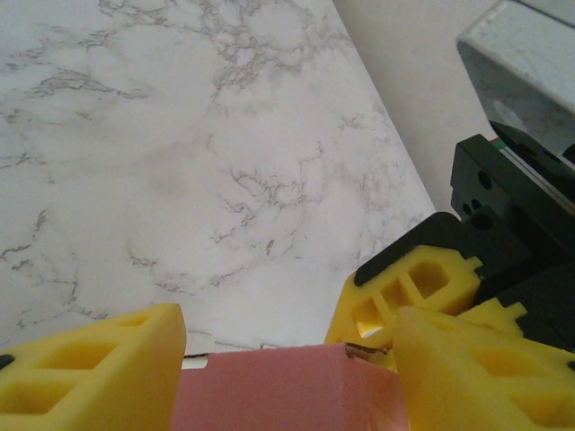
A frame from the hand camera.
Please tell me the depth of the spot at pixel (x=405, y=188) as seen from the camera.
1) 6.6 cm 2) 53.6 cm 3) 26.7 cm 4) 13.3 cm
2) 53.6 cm

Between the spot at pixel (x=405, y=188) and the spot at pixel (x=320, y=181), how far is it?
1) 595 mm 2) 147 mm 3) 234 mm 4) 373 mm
3) 234 mm

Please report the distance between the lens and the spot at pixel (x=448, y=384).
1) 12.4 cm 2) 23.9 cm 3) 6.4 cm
3) 6.4 cm

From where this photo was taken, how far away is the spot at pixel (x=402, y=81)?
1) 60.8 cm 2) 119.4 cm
1) 60.8 cm

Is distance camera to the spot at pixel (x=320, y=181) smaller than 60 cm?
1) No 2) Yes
2) Yes

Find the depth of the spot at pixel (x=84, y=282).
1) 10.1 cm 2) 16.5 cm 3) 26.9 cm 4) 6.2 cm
2) 16.5 cm

